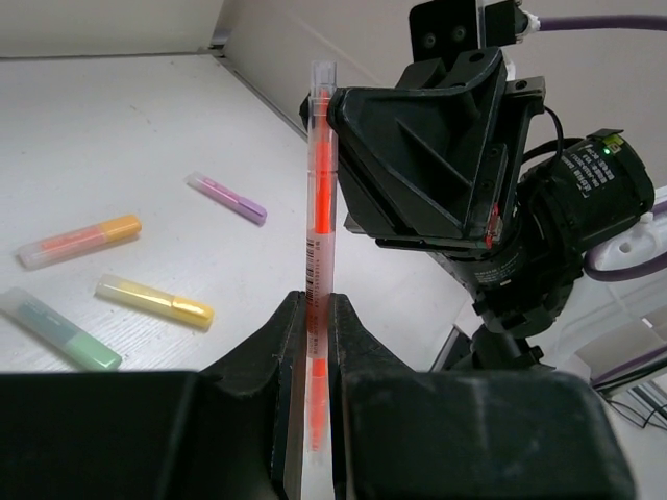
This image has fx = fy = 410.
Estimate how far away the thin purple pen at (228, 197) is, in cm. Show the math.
Real size ≈ 12.1 cm
Opposite edges: (189, 176), (265, 218)
Size in pixels = √((265 - 189)² + (218 - 176)²) = 87 px
Distance = focal length · real size / size in pixels = 410 · 12.1 / 87 = 57.0 cm
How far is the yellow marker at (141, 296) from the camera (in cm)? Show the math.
Real size ≈ 11.7 cm
Opposite edges: (98, 283), (212, 319)
Size in pixels = √((212 - 98)² + (319 - 283)²) = 120 px
Distance = focal length · real size / size in pixels = 410 · 11.7 / 120 = 40.0 cm
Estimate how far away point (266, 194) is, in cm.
63.1
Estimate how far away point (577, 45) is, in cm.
59.0
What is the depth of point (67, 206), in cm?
44.9
